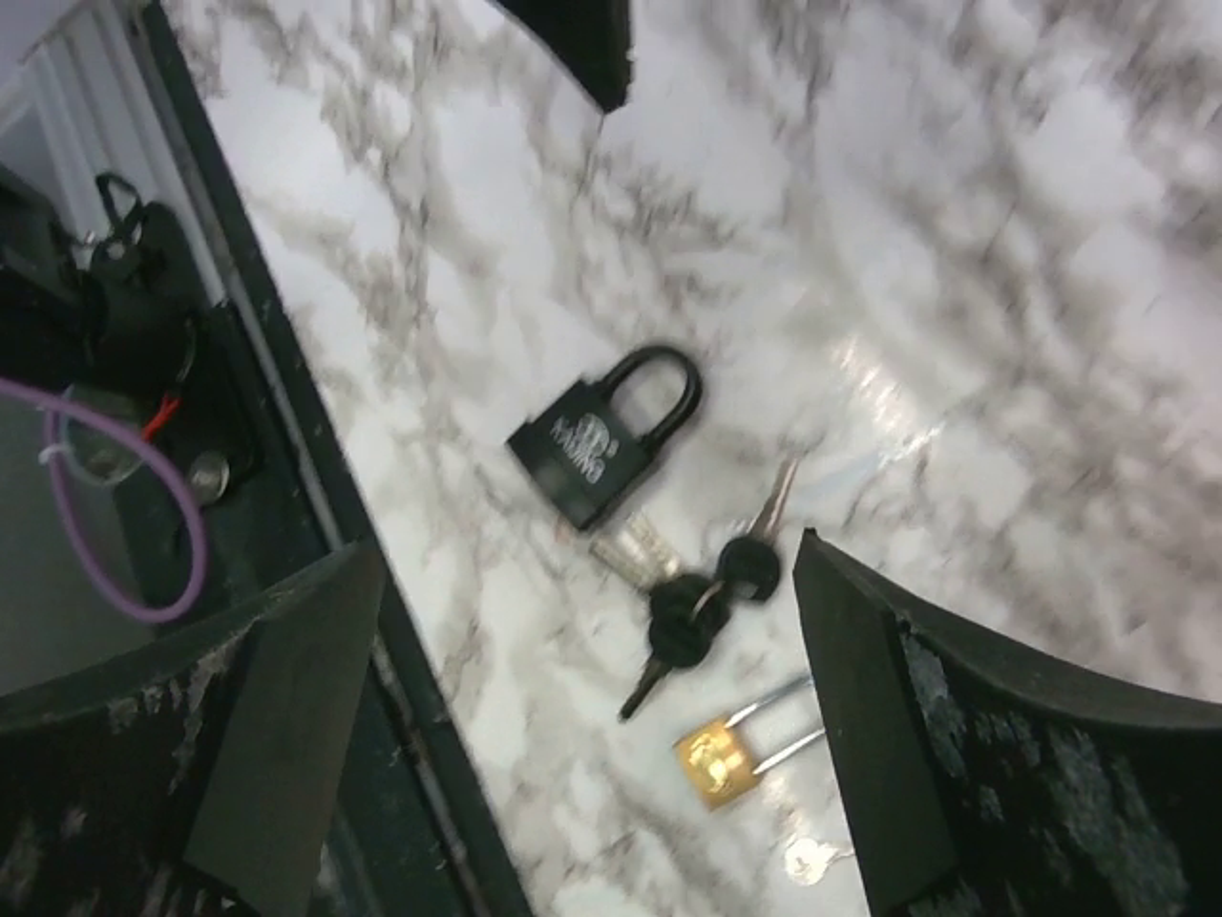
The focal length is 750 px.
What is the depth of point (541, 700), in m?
0.346
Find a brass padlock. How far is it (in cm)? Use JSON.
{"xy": [718, 765], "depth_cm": 30.5}
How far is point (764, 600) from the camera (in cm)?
31.0
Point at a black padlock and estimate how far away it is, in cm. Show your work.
Pixel: (579, 453)
Endpoints: (543, 490), (690, 357)
Size in the image = sqrt((690 - 543)^2 + (490 - 357)^2) = 198 px
True size ≈ 8.7 cm
Depth = focal length * true size / size in the image = 750 * 8.7 / 198 = 33.0 cm
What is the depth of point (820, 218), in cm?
32.5
